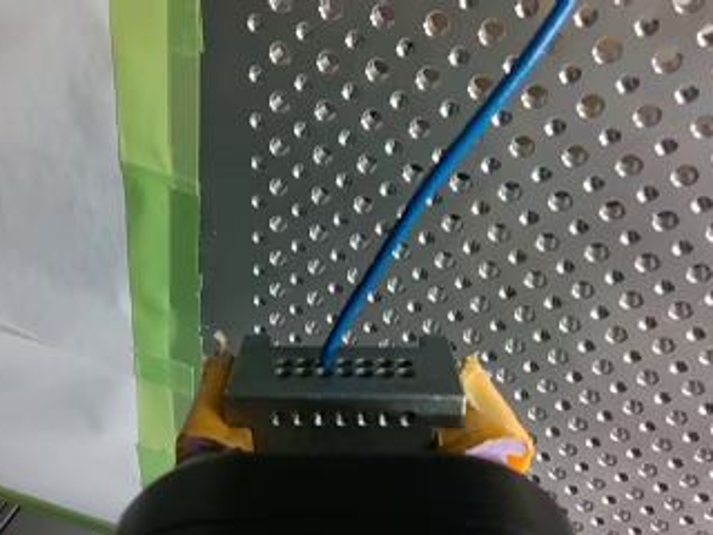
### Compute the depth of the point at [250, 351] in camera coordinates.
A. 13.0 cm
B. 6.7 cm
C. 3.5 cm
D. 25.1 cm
A

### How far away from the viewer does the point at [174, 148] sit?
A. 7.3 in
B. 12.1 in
B

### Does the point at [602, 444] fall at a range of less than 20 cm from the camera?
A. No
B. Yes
A

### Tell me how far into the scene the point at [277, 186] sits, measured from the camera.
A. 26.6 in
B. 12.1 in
B

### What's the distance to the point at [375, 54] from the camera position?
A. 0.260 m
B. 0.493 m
A

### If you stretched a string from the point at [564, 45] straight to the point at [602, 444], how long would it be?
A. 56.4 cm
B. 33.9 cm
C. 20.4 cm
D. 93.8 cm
C

